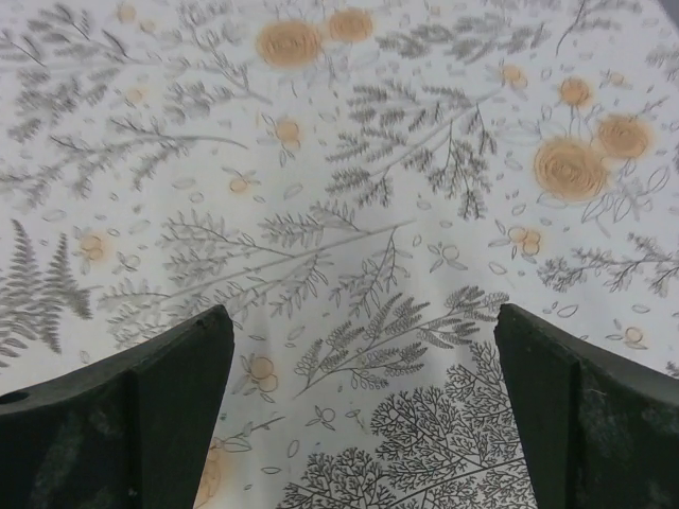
**Question:** How far apart are the spot at (333, 421) and the spot at (57, 228) in real space, point to point, in millimeters? A rough figure will do. Digits only.
**Answer:** 170

**Question:** How far apart are the spot at (459, 273) and the spot at (466, 161) in real space, point to point, in millimeters? A rough figure will do. Digits only.
**Answer:** 66

**Question:** How far apart are the spot at (272, 255) and the spot at (68, 288) in real space, point to point, in millimeters? A rough figure will do. Digits only.
**Answer:** 99

**Question:** 300 mm: is the spot at (333, 421) farther than that from the camera?
**Answer:** No

**Question:** Distance of the spot at (466, 161) from camera < 400 mm?
**Answer:** Yes

**Question:** Please report the distance between the lens and the spot at (68, 288). Report lengths in millimeters. A rough figure will do. Digits only.
**Answer:** 228

**Question:** What is the distance between the camera and the spot at (468, 143), in millimeters? A rough figure will do. Digits only.
**Answer:** 253

